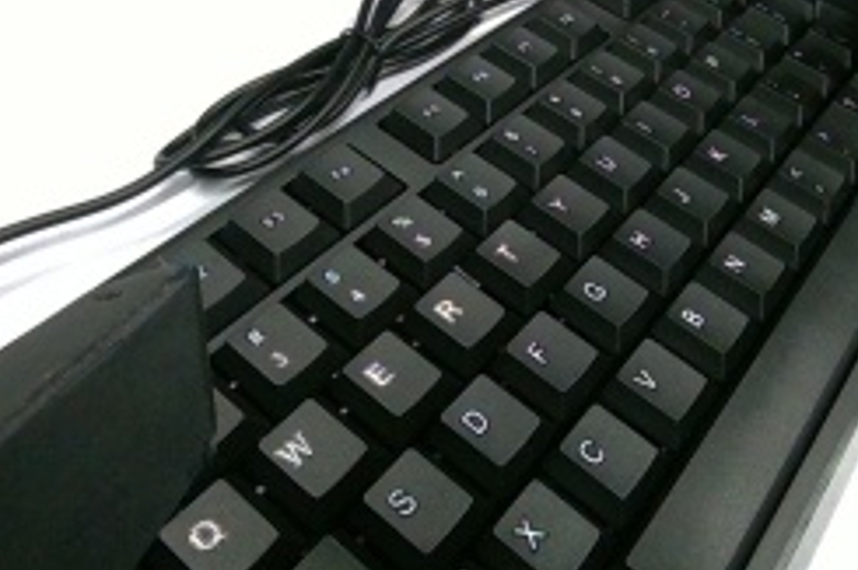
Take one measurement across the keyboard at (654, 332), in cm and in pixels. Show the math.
Real span ≈ 13.1 cm
Opposite edges: (285, 160), (853, 426)
Span in pixels = √((853 - 285)² + (426 - 160)²) = 627 px
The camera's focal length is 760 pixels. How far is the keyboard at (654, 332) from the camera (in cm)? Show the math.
Depth = focal length · real span / span in pixels = 760 · 13.1 / 627 = 15.9 cm
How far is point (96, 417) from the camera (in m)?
0.068
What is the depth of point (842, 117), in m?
0.206
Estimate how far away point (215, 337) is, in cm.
13.9
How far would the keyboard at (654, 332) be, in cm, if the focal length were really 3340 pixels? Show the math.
Depth = focal length · real span / span in pixels = 3340 · 13.1 / 627 = 69.8 cm
